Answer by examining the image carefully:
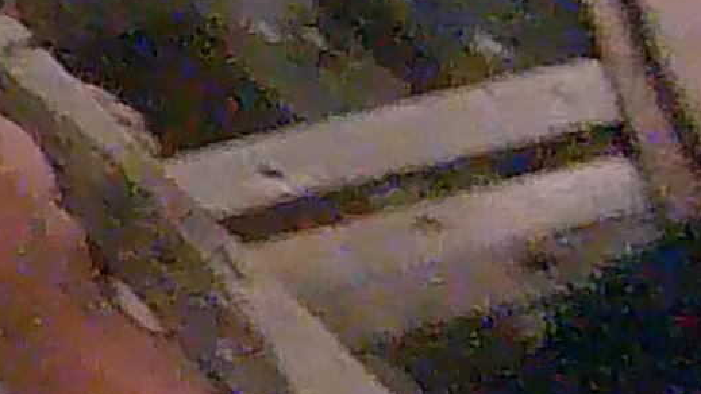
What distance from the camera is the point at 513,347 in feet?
1.906

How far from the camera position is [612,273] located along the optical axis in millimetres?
597

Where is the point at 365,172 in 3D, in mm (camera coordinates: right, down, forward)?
(9, -15, 628)

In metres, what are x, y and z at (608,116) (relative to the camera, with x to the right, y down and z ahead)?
(0.159, -0.049, 0.634)

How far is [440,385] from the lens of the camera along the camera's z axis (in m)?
0.566

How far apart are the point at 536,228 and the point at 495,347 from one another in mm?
80

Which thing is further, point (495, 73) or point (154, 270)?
point (495, 73)

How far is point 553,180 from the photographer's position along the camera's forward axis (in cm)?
62.7

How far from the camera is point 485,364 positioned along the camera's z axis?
0.574m

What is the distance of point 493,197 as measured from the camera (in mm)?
624

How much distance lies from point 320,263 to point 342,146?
7.6 centimetres

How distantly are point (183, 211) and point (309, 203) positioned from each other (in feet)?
0.250

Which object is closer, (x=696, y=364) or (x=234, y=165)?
(x=696, y=364)

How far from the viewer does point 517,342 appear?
583 millimetres

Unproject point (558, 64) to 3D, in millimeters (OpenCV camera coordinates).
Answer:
(132, -85, 655)

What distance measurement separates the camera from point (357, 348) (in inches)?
22.80

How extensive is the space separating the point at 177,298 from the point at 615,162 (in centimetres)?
27.4

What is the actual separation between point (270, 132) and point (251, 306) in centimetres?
11.3

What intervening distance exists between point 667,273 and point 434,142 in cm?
15.7

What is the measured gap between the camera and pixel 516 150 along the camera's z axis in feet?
2.078

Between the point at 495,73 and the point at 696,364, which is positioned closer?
the point at 696,364
